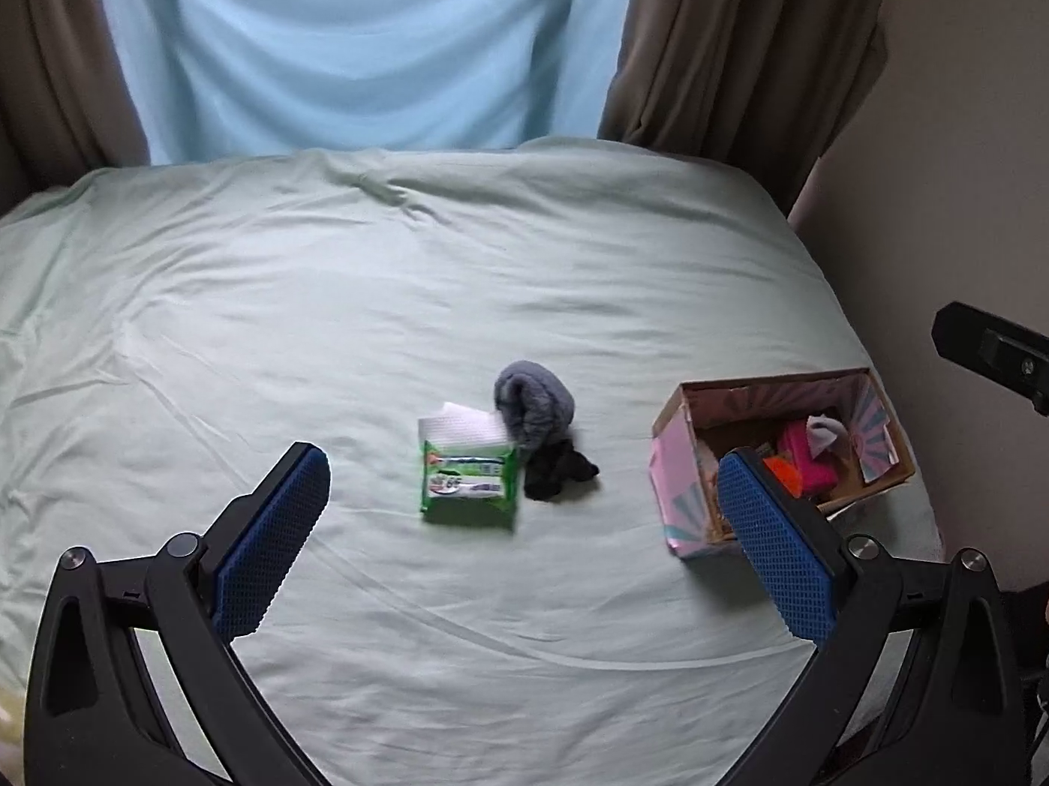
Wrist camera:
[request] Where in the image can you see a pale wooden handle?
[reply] pale wooden handle not found
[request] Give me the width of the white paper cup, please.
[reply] no white paper cup in this image
[request] Locate a black cloth with one point.
[reply] (557, 470)
[request] Where in the image do you see a grey fuzzy roll, and how far from the camera (in cm)?
[reply] (533, 410), 50.7 centimeters
